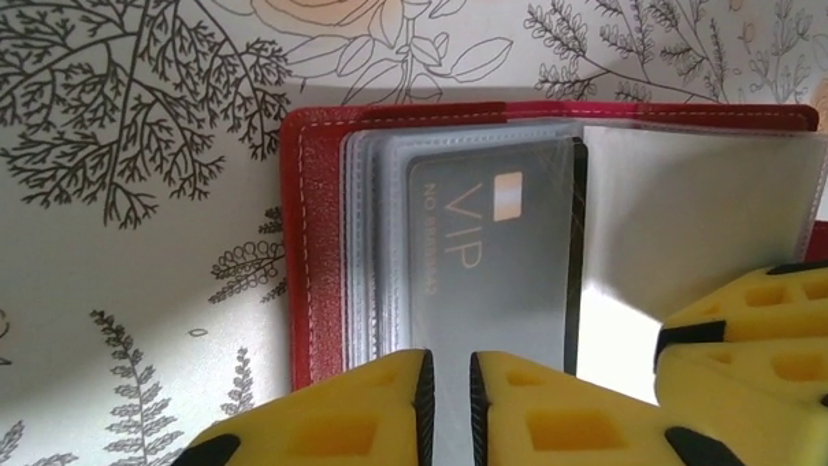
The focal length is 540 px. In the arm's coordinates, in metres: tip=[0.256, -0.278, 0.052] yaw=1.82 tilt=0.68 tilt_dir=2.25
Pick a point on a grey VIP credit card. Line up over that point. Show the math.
Grey VIP credit card: at (486, 274)
Where the gripper would land: (385, 326)
Gap right in the image ≈ 0.026 m
Gap up in the image ≈ 0.006 m
Image right, in the arm's axes = (cos(yaw), sin(yaw)) = (cos(1.82), sin(1.82)) = (-0.247, 0.969)
Image up, in the arm's axes = (-sin(yaw), cos(yaw)) = (-0.969, -0.247)
Move = gap right * image right + gap up * image up = 0.026 * (-0.247, 0.969) + 0.006 * (-0.969, -0.247) = (-0.012, 0.024) m
Goal = tip + move = (0.256, -0.278) + (-0.012, 0.024) = (0.244, -0.254) m
Length of the move = sqrt((-0.012)^2 + 0.024^2) = 0.027 m
Lined up already (within 0.02 m)? 0.027 >= 0.02, so no
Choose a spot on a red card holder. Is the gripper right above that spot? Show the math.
Red card holder: at (312, 259)
Where the gripper would land: (385, 326)
Gap right in the image ≈ -0.013 m
Gap up in the image ≈ 0.016 m
Image right, in the arm's axes = (cos(yaw), sin(yaw)) = (cos(1.82), sin(1.82)) = (-0.247, 0.969)
Image up, in the arm's axes = (-sin(yaw), cos(yaw)) = (-0.969, -0.247)
Move = gap right * image right + gap up * image up = -0.013 * (-0.247, 0.969) + 0.016 * (-0.969, -0.247) = (-0.012, -0.017) m
Goal = tip + move = (0.256, -0.278) + (-0.012, -0.017) = (0.244, -0.295) m
Length of the move = sqrt((-0.012)^2 + (-0.017)^2) = 0.021 m
Lined up (within 0.02 m)? 0.021 >= 0.02, so no
